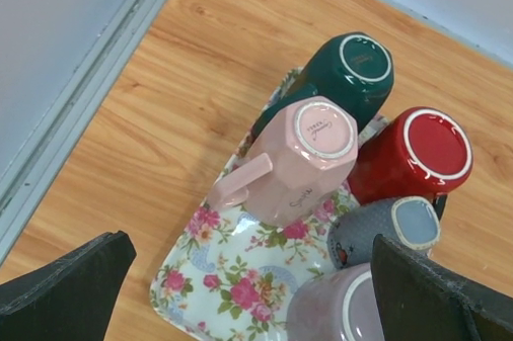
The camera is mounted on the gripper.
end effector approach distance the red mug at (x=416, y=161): 17 centimeters
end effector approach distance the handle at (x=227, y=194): 14 centimeters
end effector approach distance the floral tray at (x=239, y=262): 11 centimeters
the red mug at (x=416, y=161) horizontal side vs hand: right
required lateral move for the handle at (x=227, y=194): left
